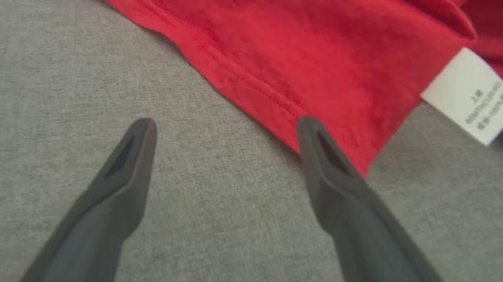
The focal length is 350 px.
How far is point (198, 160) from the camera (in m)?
0.145
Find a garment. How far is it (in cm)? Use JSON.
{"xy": [317, 45], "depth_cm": 16.5}
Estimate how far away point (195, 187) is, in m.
0.136
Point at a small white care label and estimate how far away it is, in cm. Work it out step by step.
Pixel: (467, 93)
Endpoints: (454, 121), (494, 71)
Apparent span = sqrt((494 - 454)^2 + (121 - 71)^2) = 64 px
Physical span ≈ 2.5 cm
Distance from the camera = focal length * physical span / apparent span = 350 * 2.5 / 64 = 13.7 cm
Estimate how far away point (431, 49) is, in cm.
14.0
